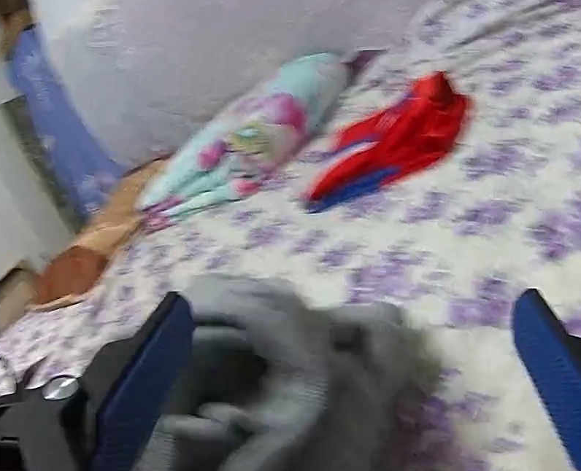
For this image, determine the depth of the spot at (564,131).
~33.3 centimeters.
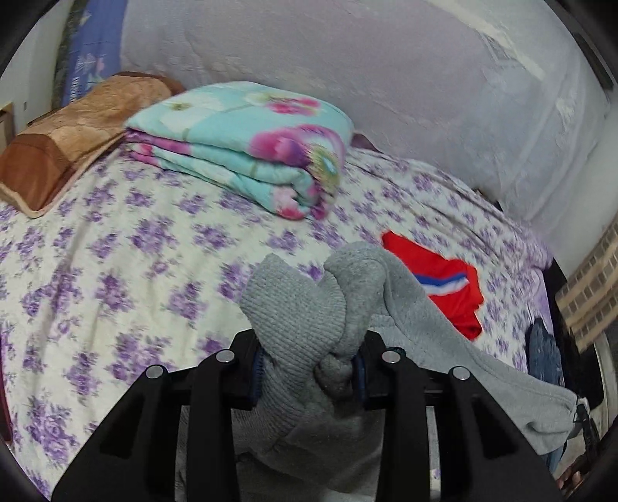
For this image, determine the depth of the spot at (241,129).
~33.6 centimeters.
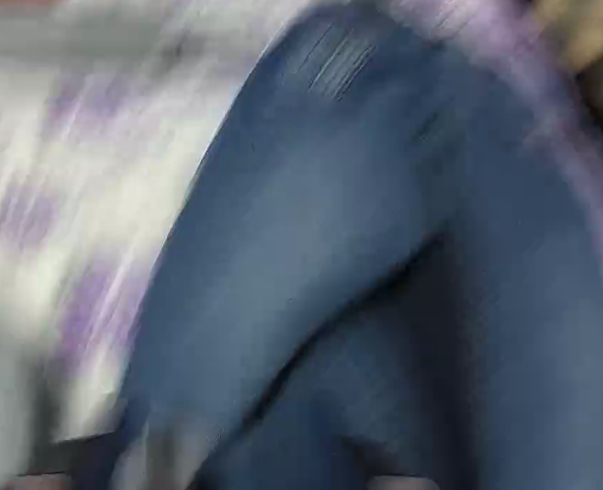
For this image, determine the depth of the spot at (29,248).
~17.0 centimeters.
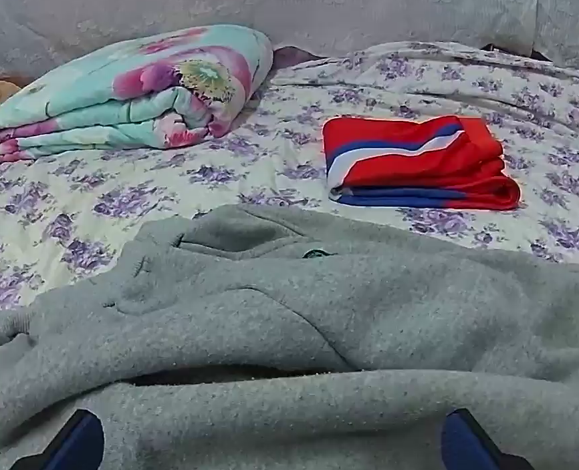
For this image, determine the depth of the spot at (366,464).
~13.6 centimeters.
